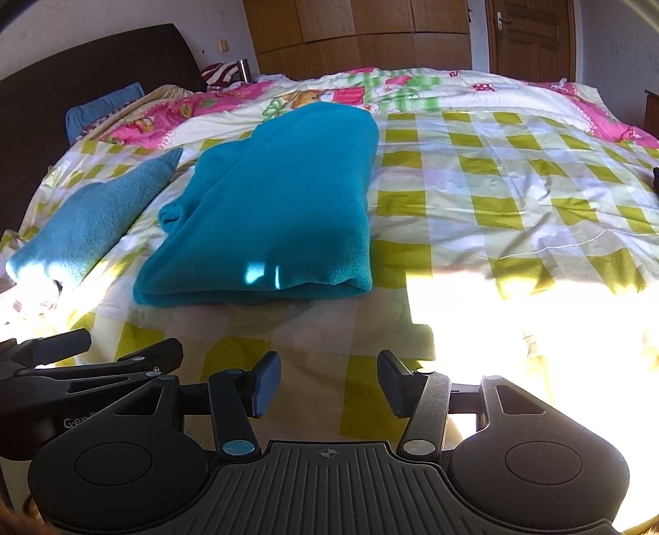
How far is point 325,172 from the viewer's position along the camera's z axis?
27.6 centimetres

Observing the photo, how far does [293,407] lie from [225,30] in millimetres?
2445

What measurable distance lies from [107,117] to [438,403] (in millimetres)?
1201

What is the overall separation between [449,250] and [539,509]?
0.813ft

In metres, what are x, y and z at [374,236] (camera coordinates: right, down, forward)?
(0.040, -0.044, 0.281)

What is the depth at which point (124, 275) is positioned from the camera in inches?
11.84

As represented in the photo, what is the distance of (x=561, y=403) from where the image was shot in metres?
0.143

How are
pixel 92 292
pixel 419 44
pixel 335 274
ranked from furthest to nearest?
pixel 419 44 → pixel 92 292 → pixel 335 274

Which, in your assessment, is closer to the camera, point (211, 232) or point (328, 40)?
point (211, 232)

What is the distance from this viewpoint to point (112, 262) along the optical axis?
357 mm

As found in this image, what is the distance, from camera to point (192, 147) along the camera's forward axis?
2.143ft

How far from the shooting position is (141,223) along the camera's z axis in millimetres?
422

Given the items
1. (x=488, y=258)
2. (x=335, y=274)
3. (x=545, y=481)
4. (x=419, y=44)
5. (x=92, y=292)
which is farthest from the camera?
(x=419, y=44)

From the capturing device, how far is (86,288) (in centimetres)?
31.8

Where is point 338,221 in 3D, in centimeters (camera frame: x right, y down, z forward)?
(0.5, -4.7, 22.7)

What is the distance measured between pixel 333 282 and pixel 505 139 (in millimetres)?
461

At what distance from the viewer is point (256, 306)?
24.2 centimetres

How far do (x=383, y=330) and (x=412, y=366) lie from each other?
1.33 inches

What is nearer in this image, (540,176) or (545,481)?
(545,481)

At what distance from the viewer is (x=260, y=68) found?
2061 mm

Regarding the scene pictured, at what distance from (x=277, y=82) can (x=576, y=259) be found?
137.5cm

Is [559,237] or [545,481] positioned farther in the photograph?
[559,237]

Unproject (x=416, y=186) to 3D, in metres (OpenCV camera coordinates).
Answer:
(0.103, -0.119, 0.350)
